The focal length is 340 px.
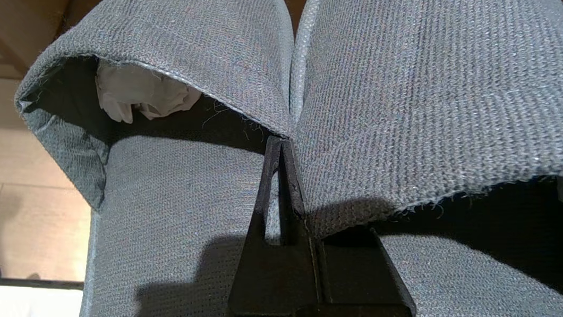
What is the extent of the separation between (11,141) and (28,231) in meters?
0.21

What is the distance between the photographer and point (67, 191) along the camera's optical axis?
68.7 cm

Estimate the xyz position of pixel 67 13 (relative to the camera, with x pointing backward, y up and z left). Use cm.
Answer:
(-82.6, 35.9, 52.9)

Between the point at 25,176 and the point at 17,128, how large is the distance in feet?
0.39

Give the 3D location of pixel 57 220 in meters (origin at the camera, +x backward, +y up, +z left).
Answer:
(-0.663, -0.122, 0.441)

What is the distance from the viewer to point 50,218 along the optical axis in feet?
2.17

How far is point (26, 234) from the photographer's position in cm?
65.0

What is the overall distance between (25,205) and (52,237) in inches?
3.64

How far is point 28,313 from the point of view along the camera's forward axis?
391 mm

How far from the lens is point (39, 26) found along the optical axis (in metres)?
0.73

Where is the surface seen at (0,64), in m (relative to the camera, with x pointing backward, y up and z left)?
(-0.712, 0.201, 0.601)

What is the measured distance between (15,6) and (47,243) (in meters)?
0.47

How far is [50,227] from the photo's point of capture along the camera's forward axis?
0.66m

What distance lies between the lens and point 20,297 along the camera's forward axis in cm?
39.5

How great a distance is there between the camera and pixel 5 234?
64.8 centimetres

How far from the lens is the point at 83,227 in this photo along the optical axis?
66.3 centimetres
